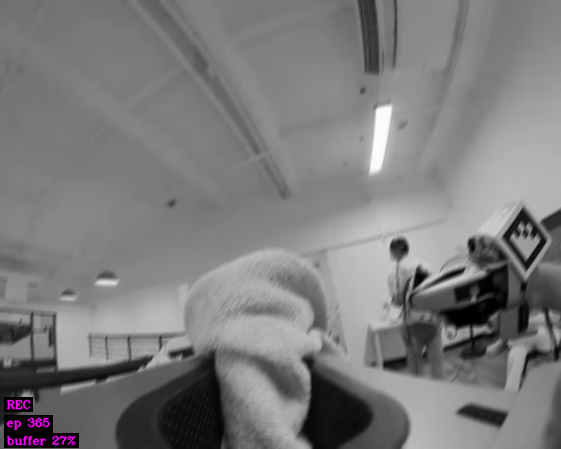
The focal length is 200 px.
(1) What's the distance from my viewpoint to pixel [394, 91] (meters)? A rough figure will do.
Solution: Roughly 2.2 m.
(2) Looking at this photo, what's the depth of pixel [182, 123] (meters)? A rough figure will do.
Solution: 2.4 m, roughly.
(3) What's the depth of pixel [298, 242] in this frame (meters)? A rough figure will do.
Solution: Approximately 3.8 m.
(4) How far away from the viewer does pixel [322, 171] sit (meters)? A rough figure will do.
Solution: The depth is 3.8 m.
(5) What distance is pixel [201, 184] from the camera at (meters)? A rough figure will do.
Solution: Roughly 3.4 m.
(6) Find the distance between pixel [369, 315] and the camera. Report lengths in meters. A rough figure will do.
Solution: Roughly 3.1 m.
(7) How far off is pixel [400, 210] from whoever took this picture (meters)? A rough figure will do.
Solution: Maybe 3.5 m.
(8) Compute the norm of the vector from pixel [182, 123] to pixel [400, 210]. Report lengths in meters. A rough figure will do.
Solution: Looks like 3.9 m.
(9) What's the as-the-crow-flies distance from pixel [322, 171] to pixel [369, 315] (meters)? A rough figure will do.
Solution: Somewhere around 2.7 m.
